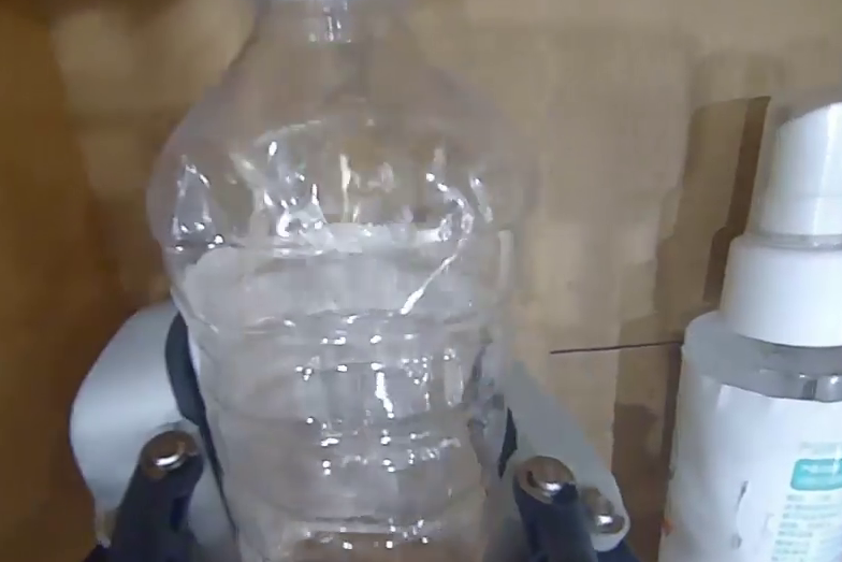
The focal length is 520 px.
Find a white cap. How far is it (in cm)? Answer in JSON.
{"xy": [801, 282], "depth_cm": 9.9}
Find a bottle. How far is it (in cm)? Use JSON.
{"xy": [787, 376], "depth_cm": 10.3}
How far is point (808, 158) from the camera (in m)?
0.10
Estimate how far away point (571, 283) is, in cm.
12.8
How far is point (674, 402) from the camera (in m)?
0.14
